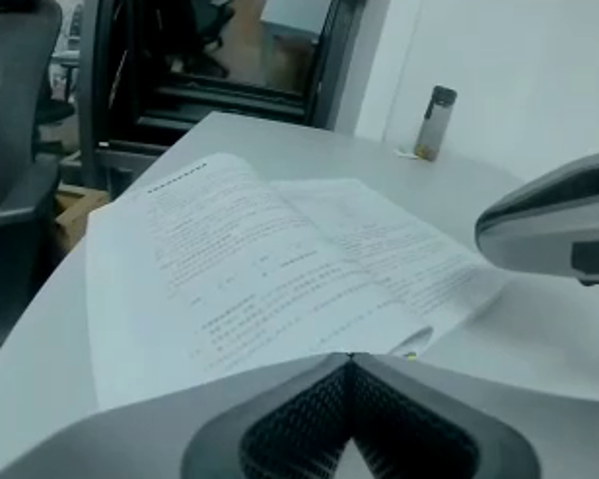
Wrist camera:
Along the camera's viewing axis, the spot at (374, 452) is 8.9 centimetres out.
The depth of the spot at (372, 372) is 8.9 centimetres.
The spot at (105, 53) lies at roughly 87.9 centimetres from the camera.
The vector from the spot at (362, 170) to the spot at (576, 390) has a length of 45.1 centimetres.
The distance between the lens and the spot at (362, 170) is 51.7 centimetres.
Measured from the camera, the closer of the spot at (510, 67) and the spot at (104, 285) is the spot at (104, 285).
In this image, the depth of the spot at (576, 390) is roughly 15.0 centimetres.
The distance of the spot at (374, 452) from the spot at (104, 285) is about 19.4 centimetres.
